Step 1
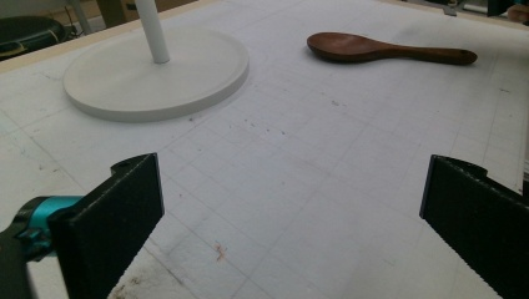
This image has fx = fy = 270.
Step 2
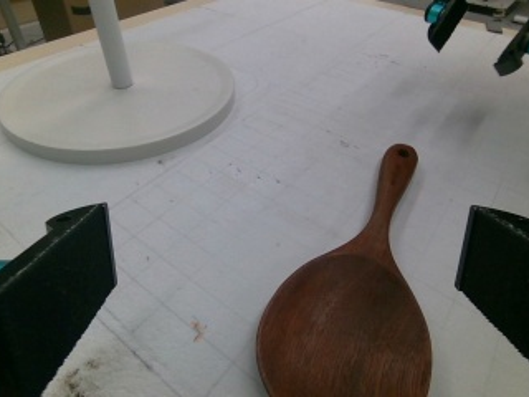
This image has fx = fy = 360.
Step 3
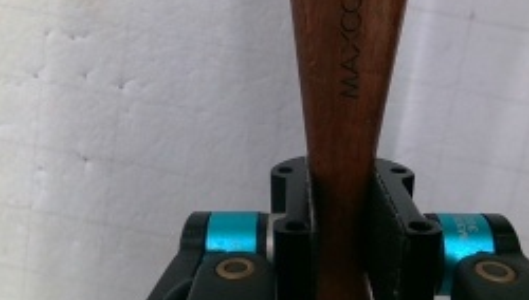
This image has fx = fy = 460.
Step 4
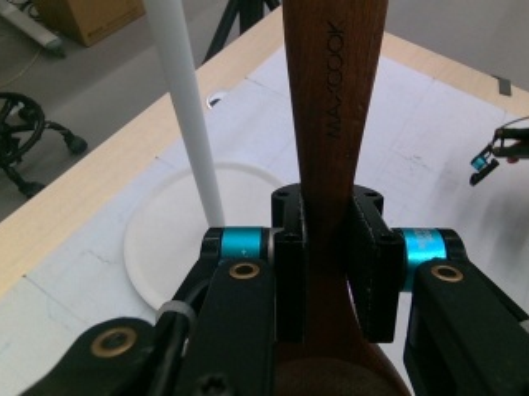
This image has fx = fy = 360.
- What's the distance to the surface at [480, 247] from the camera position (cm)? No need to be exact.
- 43 centimetres
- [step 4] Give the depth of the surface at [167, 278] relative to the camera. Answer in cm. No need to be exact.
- 39 centimetres
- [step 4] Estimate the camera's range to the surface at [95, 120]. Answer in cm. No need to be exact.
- 138 centimetres
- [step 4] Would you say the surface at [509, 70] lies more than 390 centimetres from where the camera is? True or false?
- false
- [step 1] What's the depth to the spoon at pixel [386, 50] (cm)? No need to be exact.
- 35 centimetres
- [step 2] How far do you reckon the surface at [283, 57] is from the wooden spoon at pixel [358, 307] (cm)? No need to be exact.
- 33 centimetres
